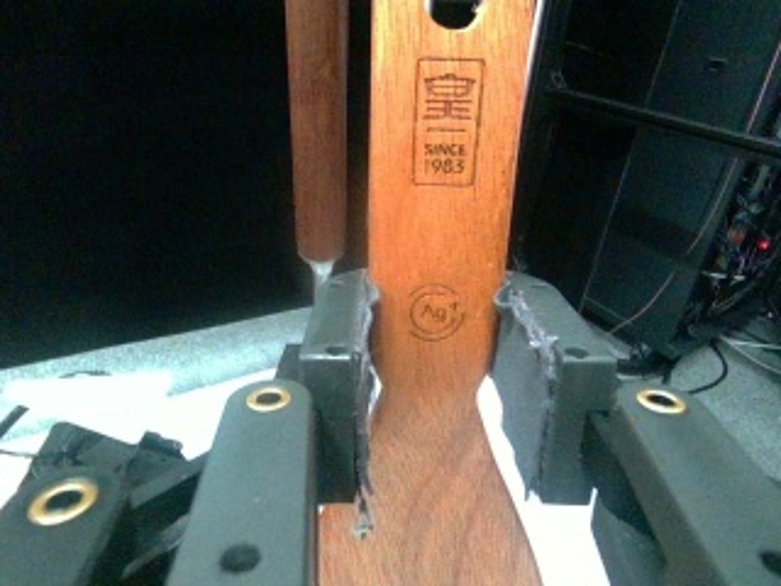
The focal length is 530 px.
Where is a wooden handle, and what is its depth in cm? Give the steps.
Pixel: (320, 142)
Opposite edges: (291, 130), (345, 130)
Size in the image = 345 - 291 = 54 px
Physical size ~ 1.7 cm
Distance = focal length * physical size / size in the image = 530 * 1.7 / 54 = 16.7 cm
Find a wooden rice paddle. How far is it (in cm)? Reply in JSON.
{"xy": [447, 76], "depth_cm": 8.5}
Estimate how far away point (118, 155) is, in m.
1.102
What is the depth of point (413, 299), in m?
0.096
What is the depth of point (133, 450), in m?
0.338
